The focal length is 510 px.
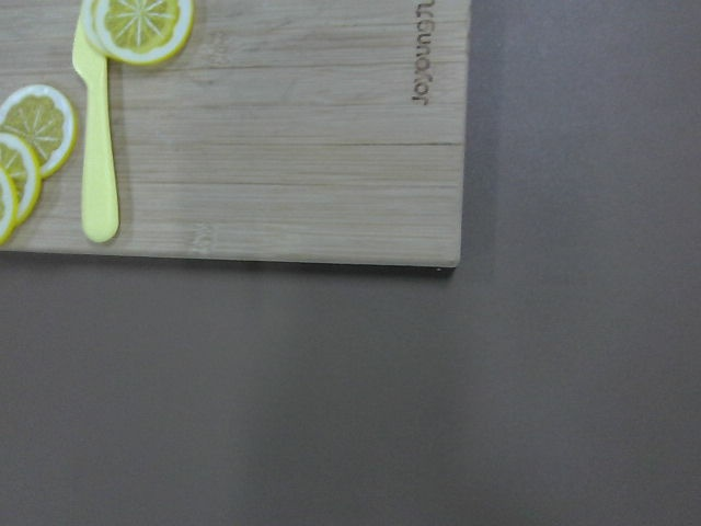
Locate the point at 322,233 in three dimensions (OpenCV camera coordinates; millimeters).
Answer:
(-16, -15, 276)

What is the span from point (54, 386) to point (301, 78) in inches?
9.48

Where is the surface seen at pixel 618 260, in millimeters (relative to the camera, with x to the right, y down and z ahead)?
(140, -1, 265)

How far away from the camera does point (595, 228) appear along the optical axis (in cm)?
26.8

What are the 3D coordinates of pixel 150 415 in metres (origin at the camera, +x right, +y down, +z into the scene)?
(-0.120, 0.092, 0.302)

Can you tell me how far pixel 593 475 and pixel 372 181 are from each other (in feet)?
0.624

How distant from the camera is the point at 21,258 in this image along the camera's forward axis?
325mm

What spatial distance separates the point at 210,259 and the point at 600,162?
0.226 m

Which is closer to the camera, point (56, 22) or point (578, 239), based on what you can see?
point (578, 239)

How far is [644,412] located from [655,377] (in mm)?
19

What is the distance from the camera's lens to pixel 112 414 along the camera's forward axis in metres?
0.306

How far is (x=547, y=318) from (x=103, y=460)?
0.890 feet

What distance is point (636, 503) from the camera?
25.5 centimetres

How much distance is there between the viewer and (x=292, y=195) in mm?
281

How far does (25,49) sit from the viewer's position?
31.7cm

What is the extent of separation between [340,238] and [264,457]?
0.132m

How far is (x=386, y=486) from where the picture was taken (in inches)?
10.86

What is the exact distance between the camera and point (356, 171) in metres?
0.276

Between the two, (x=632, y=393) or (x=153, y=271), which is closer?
(x=632, y=393)

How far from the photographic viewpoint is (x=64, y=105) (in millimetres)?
304
